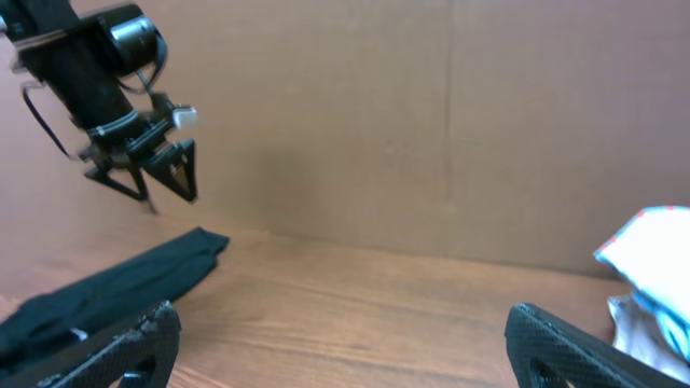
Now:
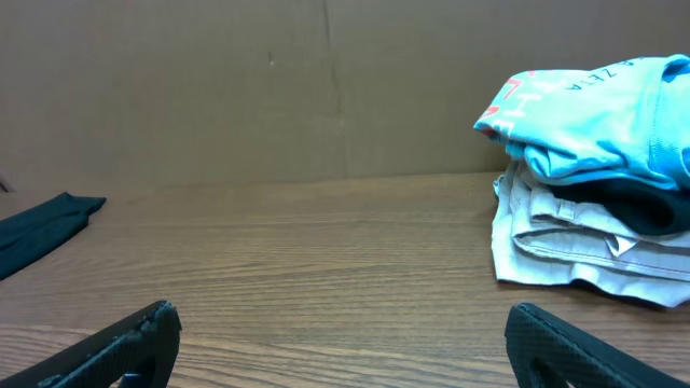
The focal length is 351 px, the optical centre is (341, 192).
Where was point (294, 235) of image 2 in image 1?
[395, 320]
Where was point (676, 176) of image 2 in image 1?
out of view
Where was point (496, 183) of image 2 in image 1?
[613, 303]
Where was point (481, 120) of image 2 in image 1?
[602, 252]
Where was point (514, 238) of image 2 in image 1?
out of view
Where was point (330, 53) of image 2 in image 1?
[447, 147]
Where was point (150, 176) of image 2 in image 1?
[266, 223]
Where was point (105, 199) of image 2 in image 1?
[228, 239]
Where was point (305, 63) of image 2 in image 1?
[421, 152]
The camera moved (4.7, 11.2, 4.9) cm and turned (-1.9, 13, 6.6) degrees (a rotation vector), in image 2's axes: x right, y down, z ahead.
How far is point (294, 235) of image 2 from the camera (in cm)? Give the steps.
Same point in image 1: (395, 320)
Lens distortion: small
Without the rotation = (395, 320) rotated by (1.9, -13, -6.6) degrees = (328, 303)
Parallax in y = 303 - 235 = 68 px
Pixels from centre = 303 - 192 = 111 px
Depth = (focal length * move down - pixels from centre * move ahead) / parallax = (351 * 11.2 - 111 * 4.9) / 68 = (3931.2 - 543.9) / 68 = 3387.3 / 68 = 49.8 cm
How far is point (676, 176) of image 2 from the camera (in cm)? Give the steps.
Same point in image 1: out of view, so can't triangulate
Depth by eye ~ 26.1 cm
